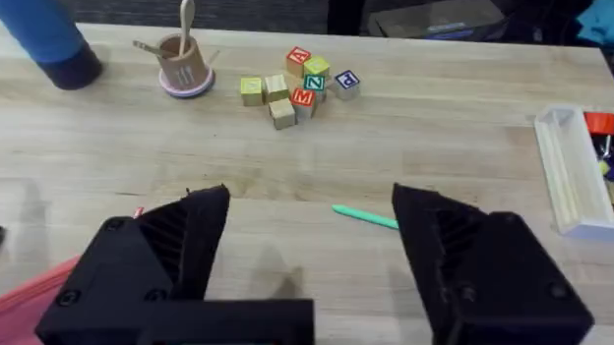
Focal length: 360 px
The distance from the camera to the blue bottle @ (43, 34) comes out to 18.4 in.
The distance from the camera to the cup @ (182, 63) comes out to 19.6 in.
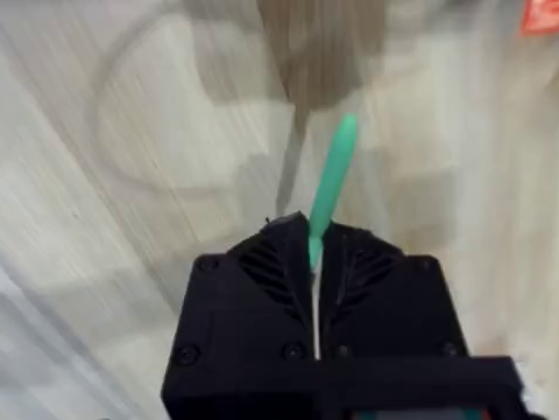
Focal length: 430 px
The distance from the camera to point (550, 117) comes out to 11.1 in.
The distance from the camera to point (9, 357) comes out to 14.2 in.
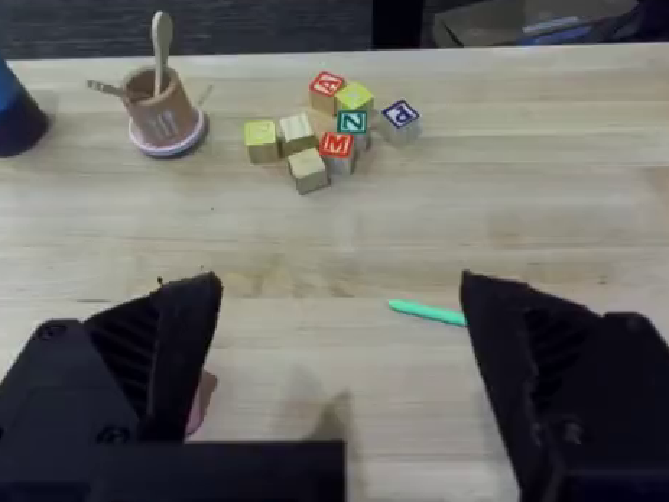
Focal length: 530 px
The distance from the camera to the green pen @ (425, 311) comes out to 18.0 in.
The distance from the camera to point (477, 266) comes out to 19.0 in.
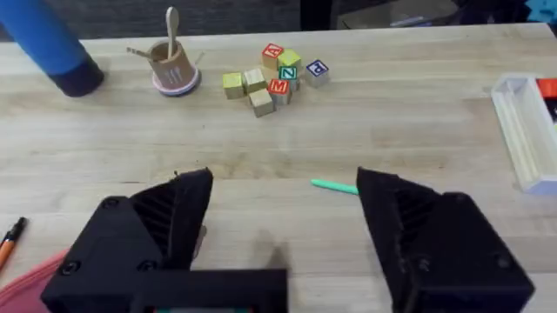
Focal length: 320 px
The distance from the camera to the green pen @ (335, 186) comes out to 17.7 in.
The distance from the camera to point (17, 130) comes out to 20.8 in.
